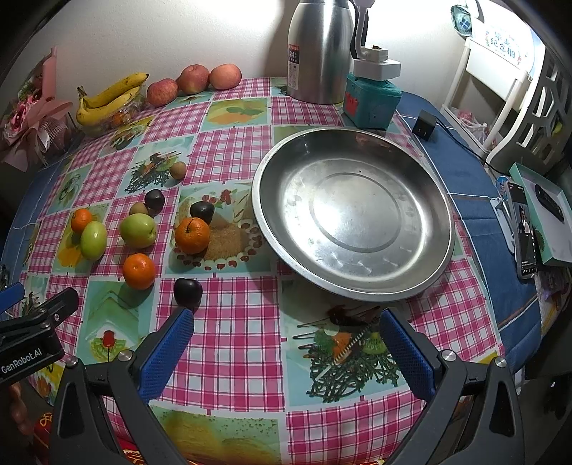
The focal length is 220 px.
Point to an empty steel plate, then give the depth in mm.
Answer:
(352, 211), 236 mm

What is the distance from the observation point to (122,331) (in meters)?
0.165

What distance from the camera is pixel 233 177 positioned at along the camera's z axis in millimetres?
256

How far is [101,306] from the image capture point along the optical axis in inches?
6.94

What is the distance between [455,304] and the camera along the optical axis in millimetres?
176

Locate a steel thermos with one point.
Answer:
(320, 50)

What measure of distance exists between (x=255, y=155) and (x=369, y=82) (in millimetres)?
211

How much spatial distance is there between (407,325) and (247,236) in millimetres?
173

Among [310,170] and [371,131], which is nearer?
[310,170]

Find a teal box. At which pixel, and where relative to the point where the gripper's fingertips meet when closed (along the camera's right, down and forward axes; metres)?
(372,97), offset (0.130, -0.260, 0.125)

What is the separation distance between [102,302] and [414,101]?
2.432 ft

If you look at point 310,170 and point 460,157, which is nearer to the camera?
point 310,170

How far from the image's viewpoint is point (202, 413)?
12.8 cm

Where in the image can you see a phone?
(524, 233)

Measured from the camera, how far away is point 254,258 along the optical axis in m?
0.209

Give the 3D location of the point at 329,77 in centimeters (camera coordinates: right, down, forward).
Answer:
(8.1, -30.4, 30.4)

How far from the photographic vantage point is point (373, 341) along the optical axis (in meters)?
0.162

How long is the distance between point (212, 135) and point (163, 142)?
92mm

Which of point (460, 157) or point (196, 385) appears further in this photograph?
point (460, 157)

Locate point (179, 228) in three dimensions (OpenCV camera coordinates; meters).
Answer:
(-0.102, -0.017, 0.194)

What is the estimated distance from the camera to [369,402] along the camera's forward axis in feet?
0.435
